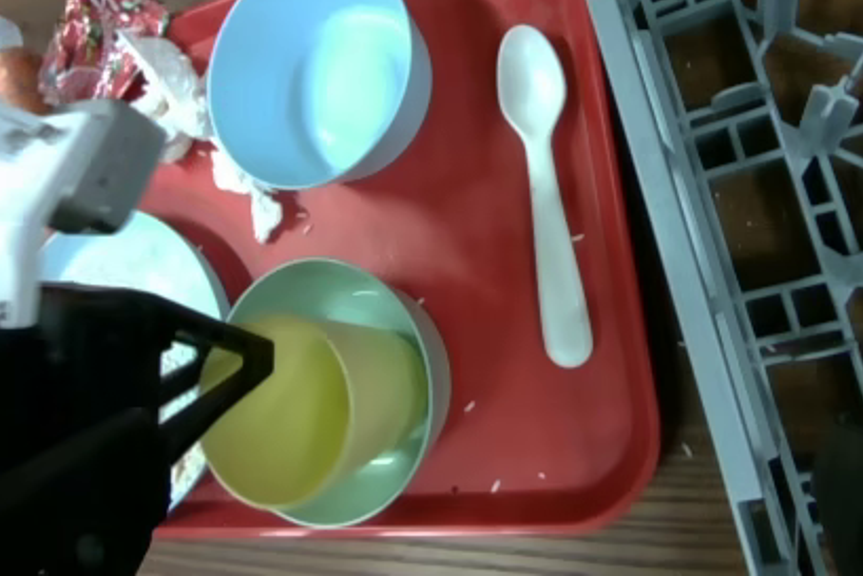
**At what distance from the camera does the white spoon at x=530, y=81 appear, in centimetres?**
32.7

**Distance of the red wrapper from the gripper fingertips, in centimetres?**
42.8

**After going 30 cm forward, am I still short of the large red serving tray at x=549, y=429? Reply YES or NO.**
NO.

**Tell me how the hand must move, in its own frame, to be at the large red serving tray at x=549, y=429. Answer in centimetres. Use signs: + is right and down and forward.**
[2.6, 15.7, 16.9]

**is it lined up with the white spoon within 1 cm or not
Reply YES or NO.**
NO.

